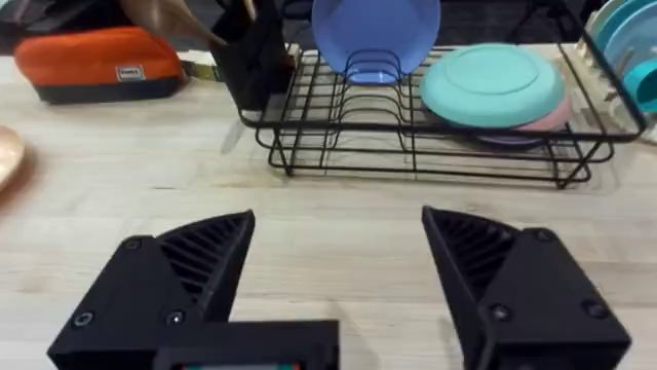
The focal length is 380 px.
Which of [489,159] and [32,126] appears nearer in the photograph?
[489,159]

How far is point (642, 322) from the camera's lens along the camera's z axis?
0.329 metres

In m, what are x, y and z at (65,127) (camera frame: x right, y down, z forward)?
(-0.393, -0.076, 0.549)

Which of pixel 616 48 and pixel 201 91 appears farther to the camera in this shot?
pixel 201 91

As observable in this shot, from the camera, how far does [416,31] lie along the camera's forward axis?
0.530 m

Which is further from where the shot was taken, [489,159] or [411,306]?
[489,159]

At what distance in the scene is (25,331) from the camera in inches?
13.92

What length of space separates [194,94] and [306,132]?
208 millimetres

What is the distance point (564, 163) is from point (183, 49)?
594 millimetres

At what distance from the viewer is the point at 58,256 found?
405mm

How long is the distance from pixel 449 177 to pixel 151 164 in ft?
1.239

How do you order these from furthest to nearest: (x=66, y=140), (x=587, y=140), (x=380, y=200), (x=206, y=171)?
(x=66, y=140)
(x=206, y=171)
(x=380, y=200)
(x=587, y=140)

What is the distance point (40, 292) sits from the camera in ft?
1.240

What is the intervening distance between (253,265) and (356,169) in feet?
0.554

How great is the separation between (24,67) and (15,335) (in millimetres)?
406

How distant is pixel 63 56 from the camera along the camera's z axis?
1.771 feet

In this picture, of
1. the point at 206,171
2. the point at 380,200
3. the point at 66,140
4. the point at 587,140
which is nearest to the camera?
the point at 587,140

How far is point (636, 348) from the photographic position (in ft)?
1.037

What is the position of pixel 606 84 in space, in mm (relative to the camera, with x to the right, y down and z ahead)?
(386, -134, 529)

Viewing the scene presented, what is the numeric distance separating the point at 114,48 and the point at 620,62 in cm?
69.1

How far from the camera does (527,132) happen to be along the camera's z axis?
1.175 feet

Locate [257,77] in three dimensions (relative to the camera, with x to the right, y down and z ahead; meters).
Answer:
(-0.094, -0.126, 0.464)

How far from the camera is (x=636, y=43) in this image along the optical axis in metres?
0.471
